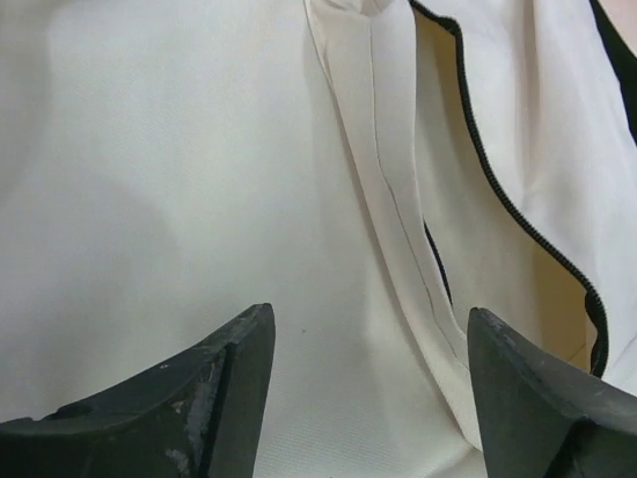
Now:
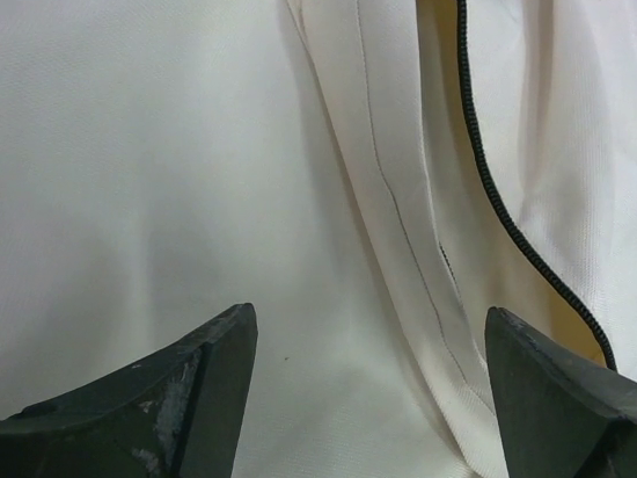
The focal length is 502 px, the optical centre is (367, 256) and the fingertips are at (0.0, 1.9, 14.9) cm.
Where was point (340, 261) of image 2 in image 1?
[350, 251]
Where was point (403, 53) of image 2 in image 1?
[403, 78]
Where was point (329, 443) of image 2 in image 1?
[341, 406]
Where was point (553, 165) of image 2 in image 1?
[546, 168]
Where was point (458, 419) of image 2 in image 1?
[454, 391]
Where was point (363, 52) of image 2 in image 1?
[372, 79]
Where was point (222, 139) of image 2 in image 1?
[257, 143]
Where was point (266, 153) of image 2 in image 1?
[292, 157]
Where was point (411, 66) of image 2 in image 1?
[411, 87]
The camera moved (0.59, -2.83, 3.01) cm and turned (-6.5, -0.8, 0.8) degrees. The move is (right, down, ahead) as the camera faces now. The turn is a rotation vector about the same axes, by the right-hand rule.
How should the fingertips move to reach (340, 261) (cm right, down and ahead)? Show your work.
In image 1: (350, 251)
Lens distortion: small
Corrected for the turn = (350, 251) rotated by (6.5, 0.8, -0.8) degrees = (356, 194)
Shift in y = 194 - 261 = -67 px
Pixels from centre = 194 - 256 = -62 px
Depth = (focal length * move down - pixels from centre * move ahead) / shift = (502 * (-2.83) - (-62) * 3.01) / (-67) = (-1420.66 - (-186.62)) / (-67) = -1234.04 / (-67) = 18.4 cm
Right of the camera = (x - centre x) * depth / focal length = (340 - 367) * 18.4 / 502 = -1.0 cm
Down from the camera = (y - centre y) * depth / focal length = (261 - 256) * 18.4 / 502 = 0.2 cm
Offset = (right, down, depth) - fingertips = (-1.0, 0.2, 18.4) - (0.0, 1.9, 14.9) = (-1.0, -1.7, 3.5) cm
Between the fingers? no
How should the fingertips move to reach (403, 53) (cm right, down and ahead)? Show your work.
In image 1: (403, 78)
Lens distortion: small
Corrected for the turn = (403, 78) rotated by (6.5, 0.8, -0.8) degrees = (409, 10)
Shift in y = 10 - 53 = -43 px
Pixels from centre = 10 - 256 = -246 px
Depth = (focal length * move down - pixels from centre * move ahead) / shift = (502 * (-2.83) - (-246) * 3.01) / (-43) = (-1420.66 - (-740.46)) / (-43) = -680.2 / (-43) = 15.8 cm
Right of the camera = (x - centre x) * depth / focal length = (403 - 367) * 15.8 / 502 = 1.1 cm
Down from the camera = (y - centre y) * depth / focal length = (53 - 256) * 15.8 / 502 = -6.4 cm
Offset = (right, down, depth) - fingertips = (1.1, -6.4, 15.8) - (0.0, 1.9, 14.9) = (1.1, -8.3, 0.9) cm
Between the fingers? no
